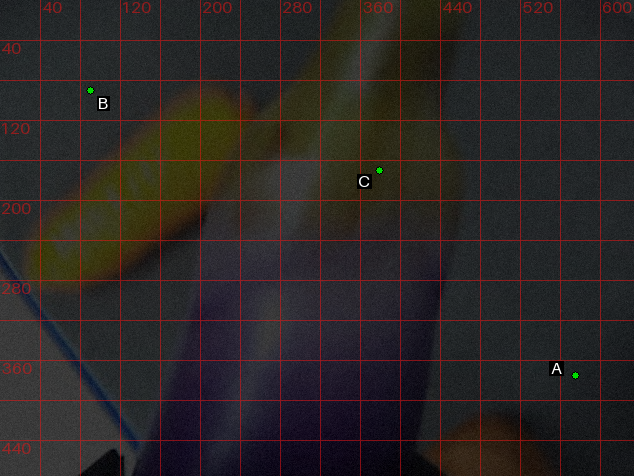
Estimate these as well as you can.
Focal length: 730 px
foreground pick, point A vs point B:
point A
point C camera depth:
100 mm
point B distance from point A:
286 mm
